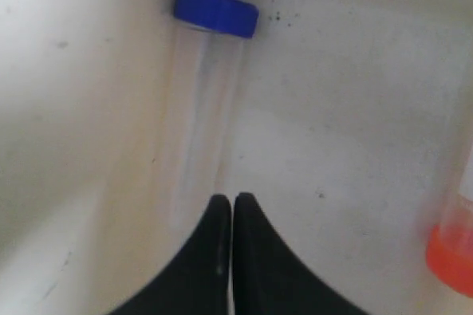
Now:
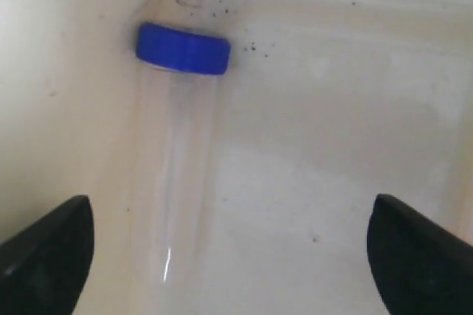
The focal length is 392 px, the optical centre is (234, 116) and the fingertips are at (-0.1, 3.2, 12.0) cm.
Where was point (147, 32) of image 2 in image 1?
out of view
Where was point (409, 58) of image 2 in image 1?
[418, 33]
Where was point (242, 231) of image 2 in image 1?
[255, 185]
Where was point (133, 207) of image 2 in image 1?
[159, 156]
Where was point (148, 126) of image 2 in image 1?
[179, 81]
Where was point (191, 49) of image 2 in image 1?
[224, 10]
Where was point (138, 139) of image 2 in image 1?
[169, 92]
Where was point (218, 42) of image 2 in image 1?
[248, 8]
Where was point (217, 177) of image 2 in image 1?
[236, 135]
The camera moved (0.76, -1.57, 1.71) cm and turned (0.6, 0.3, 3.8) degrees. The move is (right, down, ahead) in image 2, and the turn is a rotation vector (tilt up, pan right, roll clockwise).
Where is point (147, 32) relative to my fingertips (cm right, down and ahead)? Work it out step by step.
Same point in image 1: out of view, so can't triangulate
Depth by eye: about 13.7 cm
Right of the camera = (x - centre x) * depth / focal length = (147 - 234) * 13.7 / 392 = -3.0 cm
Down from the camera = (y - centre y) * depth / focal length = (32 - 116) * 13.7 / 392 = -2.9 cm
From the fingertips = (right, down, depth) - fingertips = (-3.0, -2.9, 13.7) - (-0.1, 3.2, 12.0) = (-2.9, -6.1, 1.7) cm
Between the fingers? no
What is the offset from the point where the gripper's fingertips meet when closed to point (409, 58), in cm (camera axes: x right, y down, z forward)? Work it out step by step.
Same point in image 1: (418, 33)
Lens distortion: small
Without the rotation = (418, 33) rotated by (-0.6, -0.3, -3.8) degrees = (409, 26)
Shift in y = 26 - 58 = -32 px
Pixels from centre = 26 - 116 = -90 px
Depth = (focal length * move down - pixels from centre * move ahead) / shift = (392 * (-1.57) - (-90) * 1.71) / (-32) = (-615.44 - (-153.9)) / (-32) = -461.54 / (-32) = 14.4 cm
Right of the camera = (x - centre x) * depth / focal length = (409 - 234) * 14.4 / 392 = 6.4 cm
Down from the camera = (y - centre y) * depth / focal length = (58 - 116) * 14.4 / 392 = -2.1 cm
From the fingertips = (right, down, depth) - fingertips = (6.4, -2.1, 14.4) - (-0.1, 3.2, 12.0) = (6.5, -5.3, 2.4) cm
Between the fingers? no
